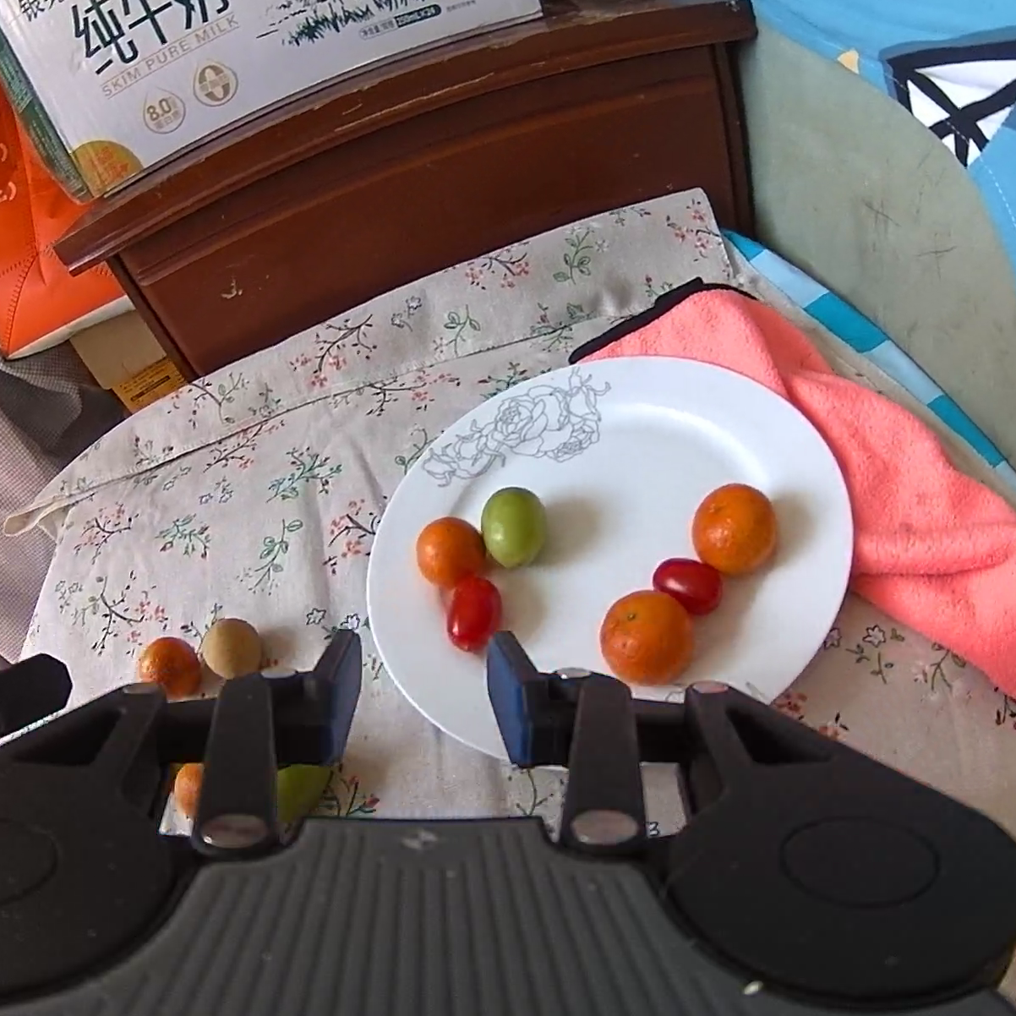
**Please estimate how far the salmon towel seen at x=935, y=538 lies from the green fruit seen at x=513, y=525. Use m.**
I get 0.167m.

**The green fruit less wide than 0.01m?**
No.

**distance camera the green fruit
Use m.**
It's about 0.245m away.

**Which is further into the scene, the white plate or the salmon towel?**
The white plate is further.

